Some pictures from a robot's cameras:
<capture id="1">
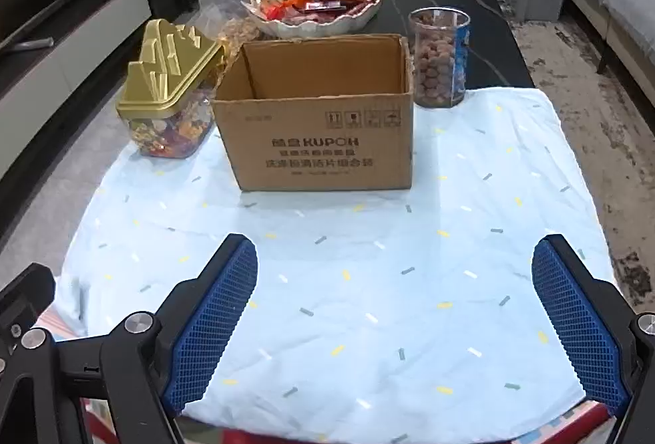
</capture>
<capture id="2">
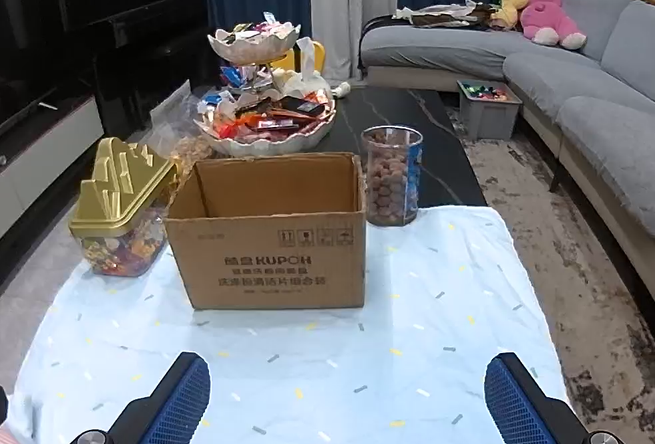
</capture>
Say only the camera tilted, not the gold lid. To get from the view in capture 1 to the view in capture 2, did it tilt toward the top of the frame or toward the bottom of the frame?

Toward the top of the frame.

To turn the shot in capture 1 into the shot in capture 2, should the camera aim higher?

Yes.

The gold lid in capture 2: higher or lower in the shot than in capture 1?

Lower.

